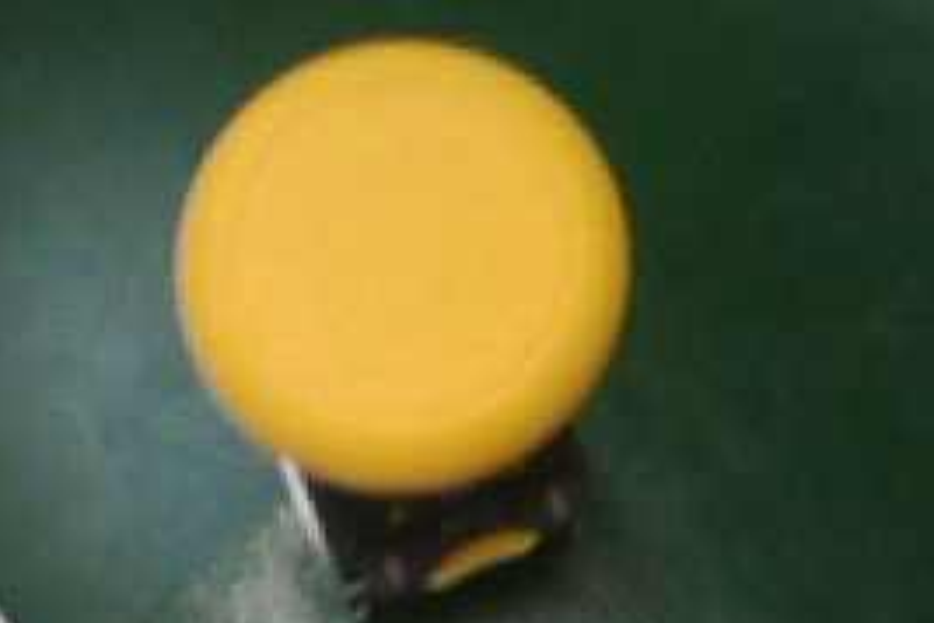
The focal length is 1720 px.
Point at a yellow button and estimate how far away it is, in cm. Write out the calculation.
Pixel: (404, 260)
Edges: (404, 40), (404, 491)
Size in the image = 491 − 40 = 451 px
Real size ≈ 3.6 cm
Depth = focal length × real size ÷ size in the image = 1720 × 3.6 ÷ 451 = 13.7 cm
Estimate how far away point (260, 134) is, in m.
0.137
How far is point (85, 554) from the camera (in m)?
0.215
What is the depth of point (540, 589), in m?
0.212
